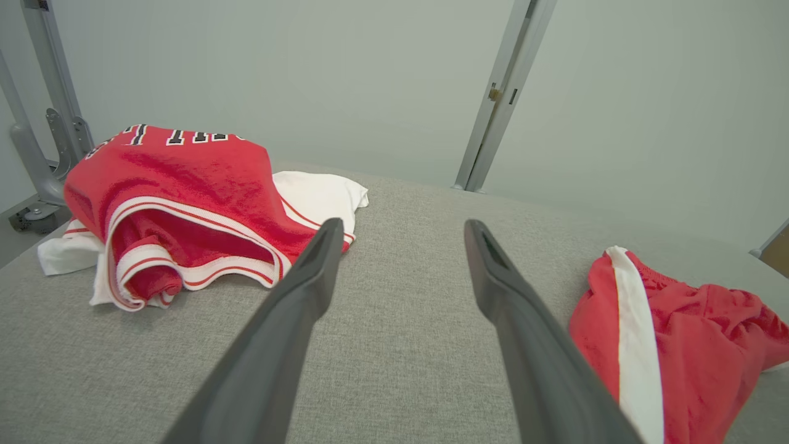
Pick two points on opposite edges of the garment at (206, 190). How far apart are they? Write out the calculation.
Real span ≈ 13.4 cm
Edge pixels: (195, 289), (213, 133)
Span in pixels = √((213 - 195)² + (289 - 133)²) = 157 px
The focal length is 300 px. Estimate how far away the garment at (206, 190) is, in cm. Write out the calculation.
Depth = focal length × real span / span in pixels = 300 × 13.4 / 157 = 25.6 cm
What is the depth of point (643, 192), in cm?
80.1
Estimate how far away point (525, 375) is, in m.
0.06
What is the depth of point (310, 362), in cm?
20.8
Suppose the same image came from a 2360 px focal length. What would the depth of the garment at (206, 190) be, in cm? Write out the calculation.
Depth = focal length × real span / span in pixels = 2360 × 13.4 / 157 = 201.4 cm
